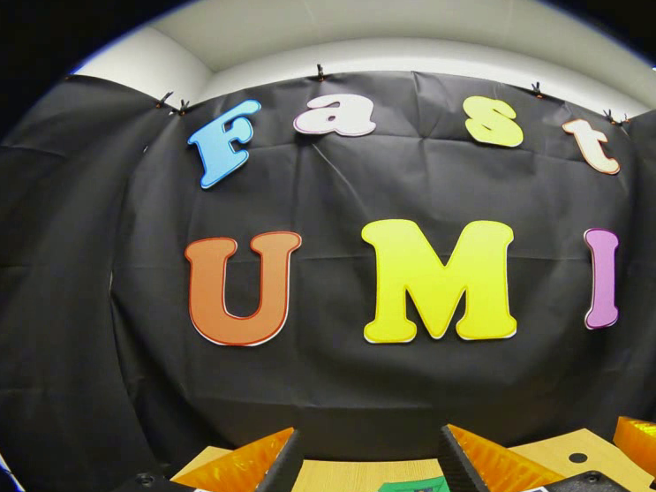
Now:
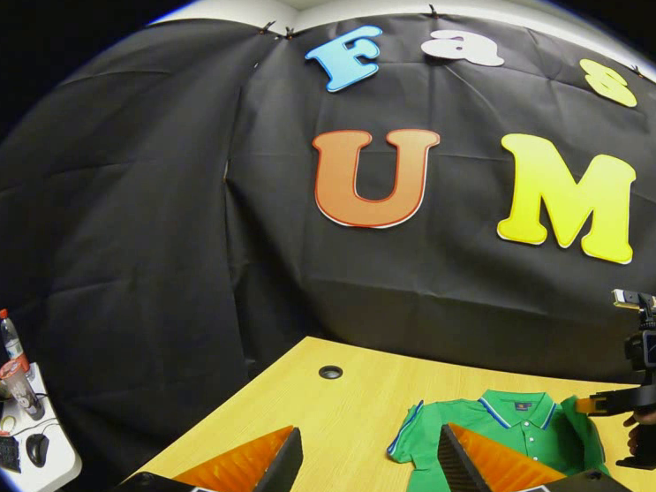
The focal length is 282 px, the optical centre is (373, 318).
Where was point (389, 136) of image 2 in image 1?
[253, 242]
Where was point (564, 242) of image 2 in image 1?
[437, 333]
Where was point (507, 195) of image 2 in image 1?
[370, 295]
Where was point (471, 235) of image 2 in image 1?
[339, 344]
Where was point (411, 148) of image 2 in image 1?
[274, 255]
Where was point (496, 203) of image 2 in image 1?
[360, 306]
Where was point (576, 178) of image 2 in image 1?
[444, 259]
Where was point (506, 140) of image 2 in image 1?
[366, 231]
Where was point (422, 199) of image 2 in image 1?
[287, 312]
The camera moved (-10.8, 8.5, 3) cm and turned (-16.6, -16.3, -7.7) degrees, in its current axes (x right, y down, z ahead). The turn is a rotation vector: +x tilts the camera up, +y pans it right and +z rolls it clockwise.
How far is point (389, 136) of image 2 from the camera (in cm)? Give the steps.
Same point in image 1: (253, 242)
Lens distortion: too large to triangulate
Depth ≈ 51.5 cm
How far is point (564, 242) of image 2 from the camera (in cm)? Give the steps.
Same point in image 1: (437, 333)
Lens distortion: too large to triangulate
Depth ≈ 47.8 cm
